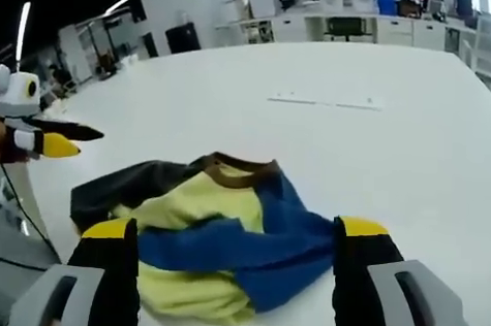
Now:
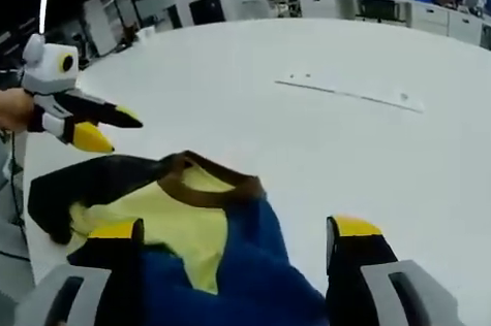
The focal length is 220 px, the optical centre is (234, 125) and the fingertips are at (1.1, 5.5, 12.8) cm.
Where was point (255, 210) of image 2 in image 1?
[278, 182]
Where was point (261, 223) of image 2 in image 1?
[284, 189]
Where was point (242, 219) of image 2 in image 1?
[269, 190]
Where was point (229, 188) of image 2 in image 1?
[252, 174]
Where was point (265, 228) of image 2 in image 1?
[288, 195]
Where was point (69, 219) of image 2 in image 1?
[113, 219]
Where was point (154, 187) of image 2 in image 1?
[202, 177]
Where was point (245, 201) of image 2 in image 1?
[269, 178]
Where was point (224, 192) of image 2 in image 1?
[251, 175]
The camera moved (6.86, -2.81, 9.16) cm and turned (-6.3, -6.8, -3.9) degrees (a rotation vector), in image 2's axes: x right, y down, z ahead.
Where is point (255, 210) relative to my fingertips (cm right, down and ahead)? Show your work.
Match in image 1: (278, 182)
Lens distortion: small
With the camera's turn undone = (278, 182) rotated by (6.3, 6.8, 3.9) degrees = (301, 162)
Disparity in y = 162 - 210 = -48 px
Pixels from centre = 162 - 125 = 37 px
Depth = (focal length * move down - pixels from centre * move ahead) / disparity = (220 * (-2.81) - 37 * 9.16) / (-48) = (-618.2 - 338.92) / (-48) = -957.12 / (-48) = 19.9 cm
Right of the camera ≈ 2.0 cm
Down from the camera ≈ 8.2 cm
From the fingertips = (right, down, depth) - fingertips = (2.0, 8.2, 19.9) - (1.1, 5.5, 12.8) = (0.9, 2.7, 7.1) cm
Between the fingers? no
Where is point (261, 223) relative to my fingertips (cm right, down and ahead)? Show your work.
Match in image 1: (284, 189)
Lens distortion: small
With the camera's turn undone = (284, 189) rotated by (6.3, 6.8, 3.9) degrees = (307, 169)
Disparity in y = 169 - 223 = -54 px
Pixels from centre = 169 - 125 = 44 px
Depth = (focal length * move down - pixels from centre * move ahead) / disparity = (220 * (-2.81) - 44 * 9.16) / (-54) = (-618.2 - 403.04) / (-54) = -1021.24 / (-54) = 18.9 cm
Right of the camera ≈ 2.4 cm
Down from the camera ≈ 9.1 cm
From the fingertips = (right, down, depth) - fingertips = (2.4, 9.1, 18.9) - (1.1, 5.5, 12.8) = (1.3, 3.6, 6.1) cm
Between the fingers? no
